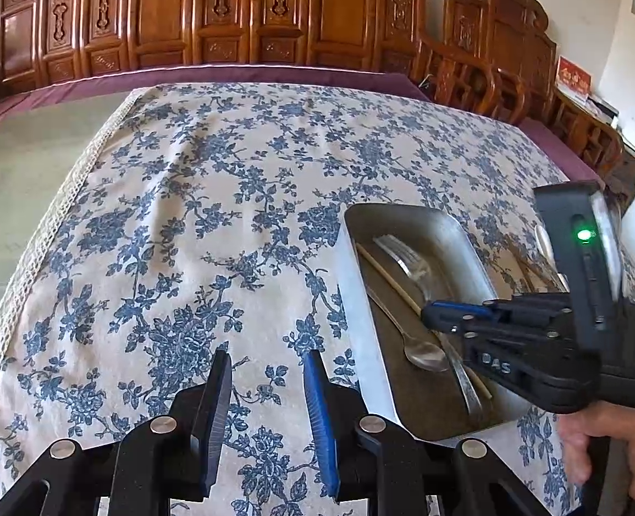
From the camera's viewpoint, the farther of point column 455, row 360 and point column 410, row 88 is point column 410, row 88.
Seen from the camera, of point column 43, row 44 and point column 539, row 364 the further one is point column 43, row 44.
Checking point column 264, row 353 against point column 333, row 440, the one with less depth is point column 333, row 440.
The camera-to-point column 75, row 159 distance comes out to three hundred eighty-eight millimetres.
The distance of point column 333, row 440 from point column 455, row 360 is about two hundred twenty-two millimetres.
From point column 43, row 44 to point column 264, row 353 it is one thousand five hundred ninety-eight millimetres.
